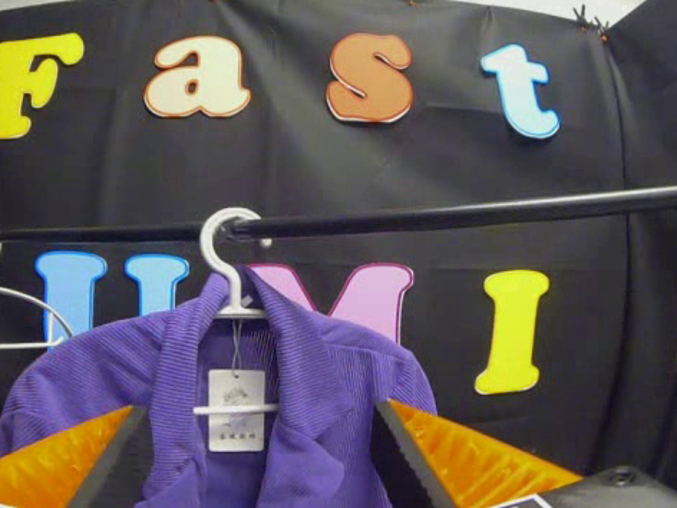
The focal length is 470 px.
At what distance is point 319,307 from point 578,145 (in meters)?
0.780

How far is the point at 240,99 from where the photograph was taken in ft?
2.846

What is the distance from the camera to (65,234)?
16.09 inches

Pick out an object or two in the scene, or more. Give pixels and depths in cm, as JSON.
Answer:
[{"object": "purple shirt", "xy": [240, 477], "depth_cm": 35.3}]

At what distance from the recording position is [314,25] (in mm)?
922

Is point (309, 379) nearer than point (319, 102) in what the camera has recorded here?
Yes

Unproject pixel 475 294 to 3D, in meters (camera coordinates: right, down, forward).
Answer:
(0.278, 0.098, 0.893)

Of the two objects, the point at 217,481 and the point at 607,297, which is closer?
the point at 217,481

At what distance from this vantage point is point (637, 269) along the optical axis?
38.54 inches

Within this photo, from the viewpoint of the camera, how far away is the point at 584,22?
1.095 m

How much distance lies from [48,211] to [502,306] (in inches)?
37.30

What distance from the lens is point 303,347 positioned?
0.357 m

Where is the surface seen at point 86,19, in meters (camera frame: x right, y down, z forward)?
(-0.577, -0.622, 0.817)

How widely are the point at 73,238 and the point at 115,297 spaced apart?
413mm

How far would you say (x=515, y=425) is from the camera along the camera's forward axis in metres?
0.882

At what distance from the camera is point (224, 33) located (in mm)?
881

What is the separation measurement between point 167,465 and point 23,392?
0.124m
